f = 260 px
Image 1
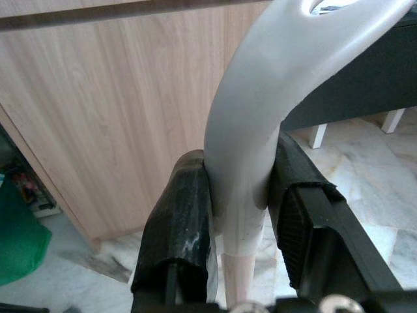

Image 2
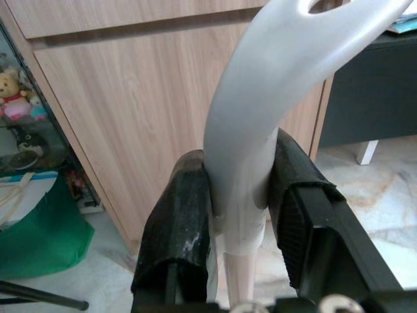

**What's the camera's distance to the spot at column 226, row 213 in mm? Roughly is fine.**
The spot at column 226, row 213 sits about 83 millimetres away.

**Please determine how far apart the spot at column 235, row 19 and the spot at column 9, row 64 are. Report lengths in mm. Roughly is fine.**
About 851 millimetres, straight-line.

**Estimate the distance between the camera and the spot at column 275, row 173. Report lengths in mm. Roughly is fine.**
The camera is 73 millimetres from the spot at column 275, row 173.

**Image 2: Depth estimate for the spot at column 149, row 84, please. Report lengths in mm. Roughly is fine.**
505 millimetres or so.

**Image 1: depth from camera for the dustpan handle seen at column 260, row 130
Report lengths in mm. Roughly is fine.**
It's roughly 61 millimetres from the lens.

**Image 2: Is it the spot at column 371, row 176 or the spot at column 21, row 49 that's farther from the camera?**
The spot at column 371, row 176 lies farther out.

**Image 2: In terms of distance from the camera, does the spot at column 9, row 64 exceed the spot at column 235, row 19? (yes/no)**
yes

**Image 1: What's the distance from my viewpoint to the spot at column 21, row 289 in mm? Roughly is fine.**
About 791 millimetres.

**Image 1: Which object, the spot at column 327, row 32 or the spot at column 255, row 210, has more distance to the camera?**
The spot at column 255, row 210 lies farther out.

